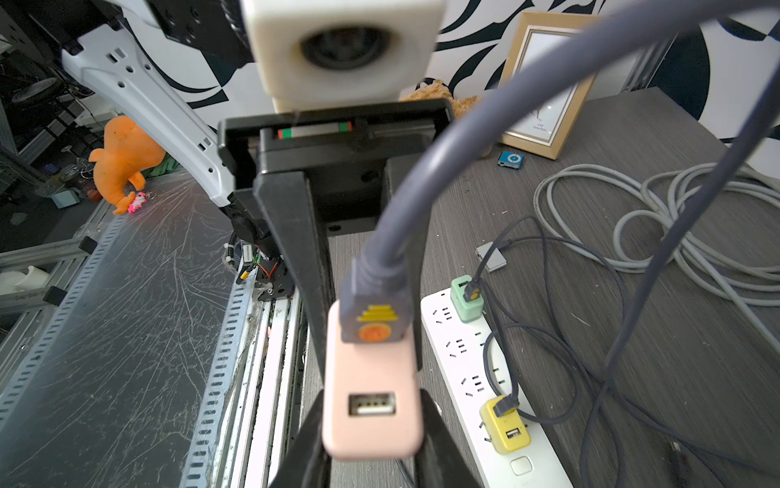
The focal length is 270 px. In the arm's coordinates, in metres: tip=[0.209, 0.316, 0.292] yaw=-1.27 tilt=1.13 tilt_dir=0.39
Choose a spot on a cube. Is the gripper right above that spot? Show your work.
Cube: at (371, 403)
Going straight down, the gripper lands at: (377, 402)
Gap right in the picture ≈ 0.004 m
Gap up in the picture ≈ -0.005 m
Picture right, in the arm's axes = (cos(yaw), sin(yaw)) = (cos(-1.27), sin(-1.27)) = (0.296, -0.955)
Picture up, in the arm's axes = (-sin(yaw), cos(yaw)) = (0.955, 0.296)
Move = gap right × picture right + gap up × picture up = 0.004 × (0.296, -0.955) + (-0.005) × (0.955, 0.296) = (-0.004, -0.005) m
New position = tip + move = (0.209, 0.316) + (-0.004, -0.005) = (0.205, 0.311) m
Length of the move = √((-0.004)² + (-0.005)²) = 0.006 m
Lined up (within 0.02 m)? 0.006 < 0.02, so yes
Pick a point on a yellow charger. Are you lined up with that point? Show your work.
Yellow charger: at (505, 426)
Going straight down, the gripper lands at: (377, 402)
Gap right in the picture ≈ 0.085 m
Gap up in the picture ≈ 0.014 m, ignoring height (the point only appears below the landing spot because of the viewpoint)
Picture right, in the arm's axes = (cos(yaw), sin(yaw)) = (cos(-1.27), sin(-1.27)) = (0.296, -0.955)
Picture up, in the arm's axes = (-sin(yaw), cos(yaw)) = (0.955, 0.296)
Move = gap right × picture right + gap up × picture up = 0.085 × (0.296, -0.955) + 0.014 × (0.955, 0.296) = (0.039, -0.077) m
New position = tip + move = (0.209, 0.316) + (0.039, -0.077) = (0.248, 0.239) m
Length of the move = √(0.039² + (-0.077)²) = 0.086 m
Lined up (within 0.02 m)? 0.086 ≥ 0.02, so no
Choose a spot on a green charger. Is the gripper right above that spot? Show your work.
Green charger: at (462, 306)
Going straight down, the gripper lands at: (377, 402)
Gap right in the picture ≈ 0.067 m
Gap up in the picture ≈ 0.129 m
Picture right, in the arm's axes = (cos(yaw), sin(yaw)) = (cos(-1.27), sin(-1.27)) = (0.296, -0.955)
Picture up, in the arm's axes = (-sin(yaw), cos(yaw)) = (0.955, 0.296)
Move = gap right × picture right + gap up × picture up = 0.067 × (0.296, -0.955) + 0.129 × (0.955, 0.296) = (0.143, -0.026) m
New position = tip + move = (0.209, 0.316) + (0.143, -0.026) = (0.352, 0.290) m
Length of the move = √(0.143² + (-0.026)²) = 0.145 m
Lined up (within 0.02 m)? 0.145 ≥ 0.02, so no
